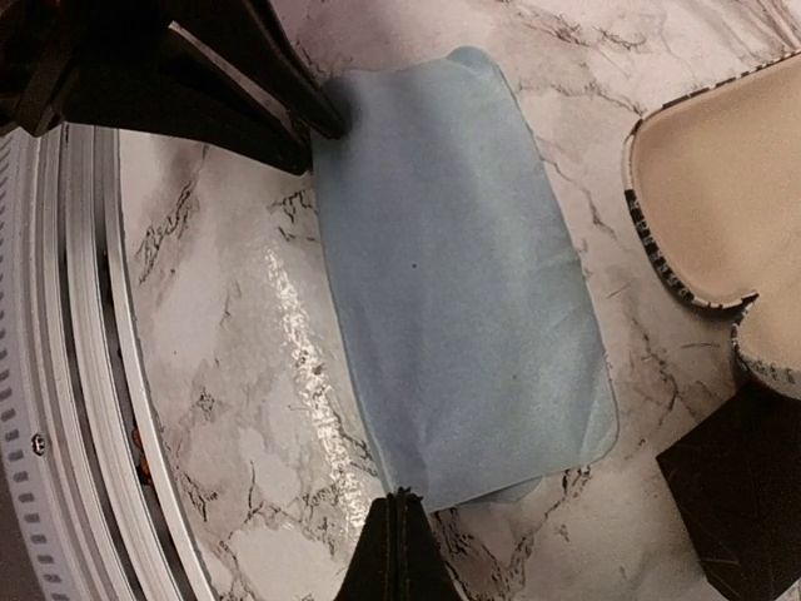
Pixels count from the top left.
Query: Set the gripper width for the pale blue cloth: how wide is it? Give it in centimeters. Return JSON.
Result: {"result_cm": 7.2}
